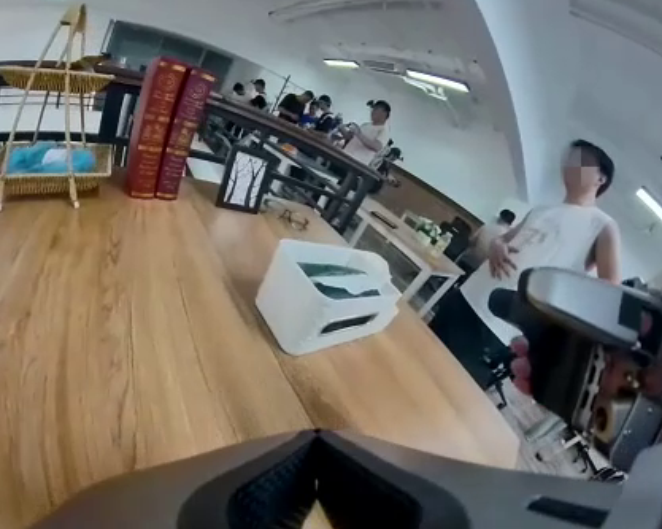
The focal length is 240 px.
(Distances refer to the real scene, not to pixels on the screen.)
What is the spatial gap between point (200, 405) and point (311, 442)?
16.1cm

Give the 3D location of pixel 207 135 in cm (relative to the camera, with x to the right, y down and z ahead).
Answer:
(-214.2, -238.6, 387.1)

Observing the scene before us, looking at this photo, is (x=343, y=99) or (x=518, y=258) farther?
(x=343, y=99)

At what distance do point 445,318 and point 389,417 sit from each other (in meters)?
0.892

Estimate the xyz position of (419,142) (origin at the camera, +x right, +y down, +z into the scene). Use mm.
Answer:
(1842, -2598, 4799)

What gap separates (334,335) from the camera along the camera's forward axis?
1.047 ft

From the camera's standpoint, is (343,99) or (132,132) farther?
(343,99)

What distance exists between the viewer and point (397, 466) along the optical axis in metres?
0.061

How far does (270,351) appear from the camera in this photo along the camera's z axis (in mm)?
282

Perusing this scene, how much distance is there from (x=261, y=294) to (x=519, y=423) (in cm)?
326.7

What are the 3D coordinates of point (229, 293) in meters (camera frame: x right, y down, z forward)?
(-0.149, 0.039, 0.332)

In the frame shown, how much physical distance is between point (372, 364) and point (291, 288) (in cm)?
19.4

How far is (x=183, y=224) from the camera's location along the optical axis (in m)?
0.417

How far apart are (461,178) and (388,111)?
7.668ft

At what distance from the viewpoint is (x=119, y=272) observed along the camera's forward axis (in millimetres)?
251

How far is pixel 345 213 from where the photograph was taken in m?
1.569

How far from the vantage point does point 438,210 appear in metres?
4.626

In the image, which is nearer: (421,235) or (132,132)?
(132,132)

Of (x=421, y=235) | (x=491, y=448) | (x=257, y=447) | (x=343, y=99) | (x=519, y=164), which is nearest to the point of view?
(x=257, y=447)

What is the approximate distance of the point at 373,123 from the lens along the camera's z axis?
9.574 feet

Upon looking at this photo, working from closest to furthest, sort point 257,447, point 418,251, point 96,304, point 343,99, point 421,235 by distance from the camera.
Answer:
point 257,447 → point 96,304 → point 418,251 → point 421,235 → point 343,99

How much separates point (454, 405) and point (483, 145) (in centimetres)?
518.0

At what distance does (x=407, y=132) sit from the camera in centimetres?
490.8
